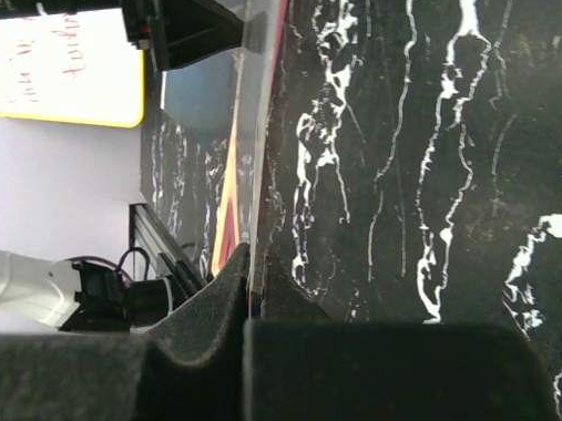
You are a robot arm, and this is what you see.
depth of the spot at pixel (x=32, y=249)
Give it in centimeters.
Roughly 87.5 centimeters from the viewpoint.
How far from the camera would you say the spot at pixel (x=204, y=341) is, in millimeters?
74 millimeters or so.
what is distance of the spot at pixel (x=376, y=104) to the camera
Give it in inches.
It's roughly 10.7 inches from the lens.
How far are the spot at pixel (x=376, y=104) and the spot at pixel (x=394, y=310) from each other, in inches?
Looks like 4.5 inches.
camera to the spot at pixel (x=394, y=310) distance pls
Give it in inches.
About 10.5 inches.
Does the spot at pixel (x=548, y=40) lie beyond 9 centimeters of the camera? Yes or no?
yes
